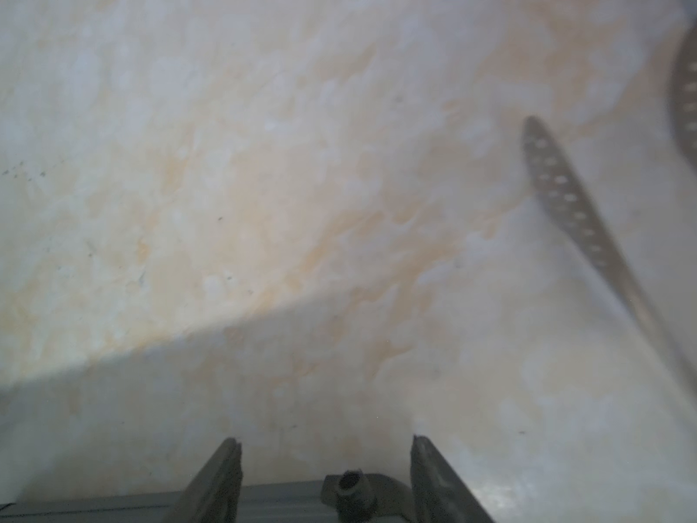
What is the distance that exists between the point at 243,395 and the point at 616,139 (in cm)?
19.5

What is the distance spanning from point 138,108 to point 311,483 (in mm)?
224

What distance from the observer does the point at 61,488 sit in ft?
0.622

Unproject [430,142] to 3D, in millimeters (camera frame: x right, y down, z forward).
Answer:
(36, -48, 133)

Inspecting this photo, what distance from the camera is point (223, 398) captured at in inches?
6.20

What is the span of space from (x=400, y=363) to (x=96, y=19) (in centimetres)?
27.4

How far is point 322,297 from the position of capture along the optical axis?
144 mm

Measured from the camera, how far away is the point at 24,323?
199mm

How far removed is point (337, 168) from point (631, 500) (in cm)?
17.0

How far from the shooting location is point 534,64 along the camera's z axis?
0.123 meters

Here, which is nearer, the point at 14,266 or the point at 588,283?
the point at 588,283

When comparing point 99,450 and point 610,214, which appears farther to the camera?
point 99,450

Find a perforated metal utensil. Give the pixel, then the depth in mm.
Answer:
(566, 204), 119 mm

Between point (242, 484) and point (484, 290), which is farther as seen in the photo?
point (242, 484)

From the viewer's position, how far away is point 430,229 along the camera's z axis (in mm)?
132

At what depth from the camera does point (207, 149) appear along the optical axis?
0.532 feet

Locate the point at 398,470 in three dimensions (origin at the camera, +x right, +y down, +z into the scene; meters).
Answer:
(0.023, 0.089, 0.133)

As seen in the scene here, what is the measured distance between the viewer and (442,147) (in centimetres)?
13.1
